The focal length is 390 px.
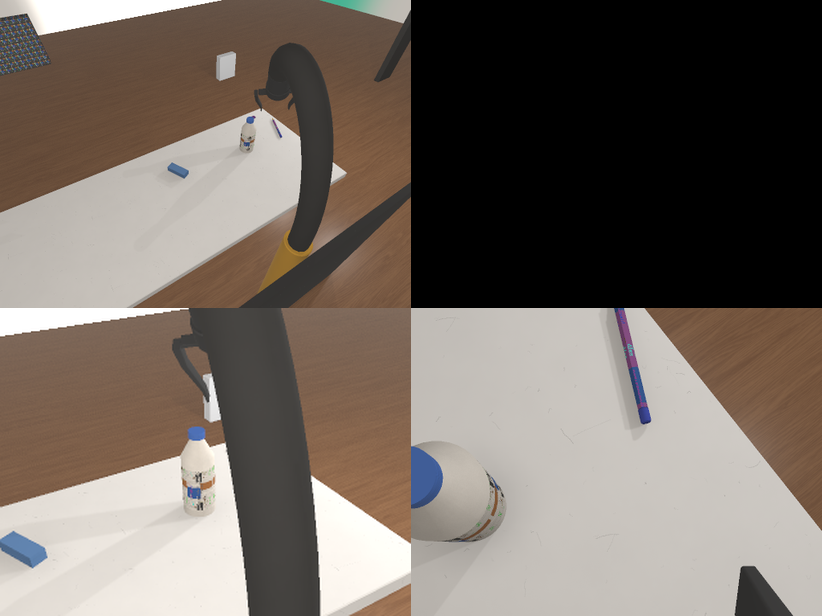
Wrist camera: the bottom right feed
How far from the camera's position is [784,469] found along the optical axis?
1.155m

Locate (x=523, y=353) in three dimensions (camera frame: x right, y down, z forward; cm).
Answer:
(-9.2, -10.8, 38.2)

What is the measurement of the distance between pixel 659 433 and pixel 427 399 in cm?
22.5

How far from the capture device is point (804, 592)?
379 millimetres

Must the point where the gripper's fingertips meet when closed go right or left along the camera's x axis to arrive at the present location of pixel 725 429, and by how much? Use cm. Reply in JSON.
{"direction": "right", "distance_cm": 12.4}

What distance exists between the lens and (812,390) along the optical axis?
1.227m

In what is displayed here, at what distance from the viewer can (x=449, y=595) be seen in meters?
0.326

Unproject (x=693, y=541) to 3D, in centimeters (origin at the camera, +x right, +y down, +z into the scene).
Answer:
(7.3, 7.6, 37.1)

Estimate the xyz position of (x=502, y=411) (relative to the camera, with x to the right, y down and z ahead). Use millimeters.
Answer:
(-109, -49, 367)

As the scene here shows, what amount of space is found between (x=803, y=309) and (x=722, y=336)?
30.8 centimetres

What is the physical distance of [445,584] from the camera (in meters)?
0.328

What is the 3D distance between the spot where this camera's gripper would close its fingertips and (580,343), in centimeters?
33.1

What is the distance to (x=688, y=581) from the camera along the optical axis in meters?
0.363

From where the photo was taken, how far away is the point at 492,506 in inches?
10.54

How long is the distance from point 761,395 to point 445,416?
3.422 ft

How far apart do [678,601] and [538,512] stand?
0.153 m

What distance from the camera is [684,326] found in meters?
1.200

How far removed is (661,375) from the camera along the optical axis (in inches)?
15.83

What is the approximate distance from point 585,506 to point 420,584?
0.156 m

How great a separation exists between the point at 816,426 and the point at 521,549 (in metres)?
1.119
